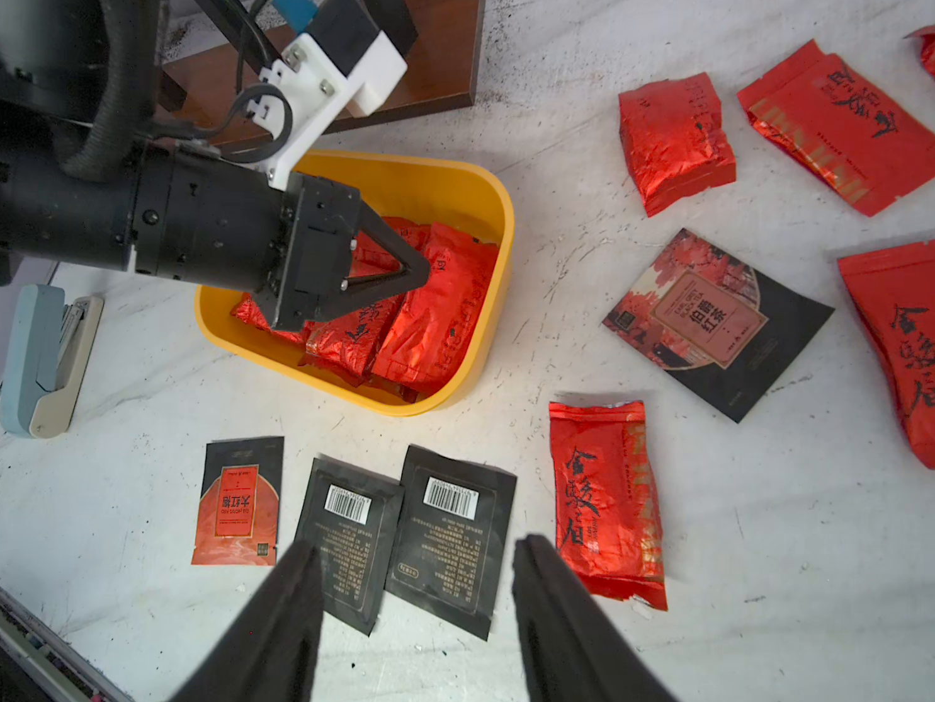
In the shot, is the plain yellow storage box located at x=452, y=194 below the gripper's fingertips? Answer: No
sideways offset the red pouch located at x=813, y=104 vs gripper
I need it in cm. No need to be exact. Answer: Right 25 cm
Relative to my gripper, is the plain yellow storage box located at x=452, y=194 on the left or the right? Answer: Right
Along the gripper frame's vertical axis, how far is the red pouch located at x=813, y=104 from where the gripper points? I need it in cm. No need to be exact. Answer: Up 8 cm
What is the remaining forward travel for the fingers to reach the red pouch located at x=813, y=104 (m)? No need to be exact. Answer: 0.23 m
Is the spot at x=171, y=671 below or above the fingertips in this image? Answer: Below
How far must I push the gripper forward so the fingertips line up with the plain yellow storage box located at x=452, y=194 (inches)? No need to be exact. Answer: 10 in
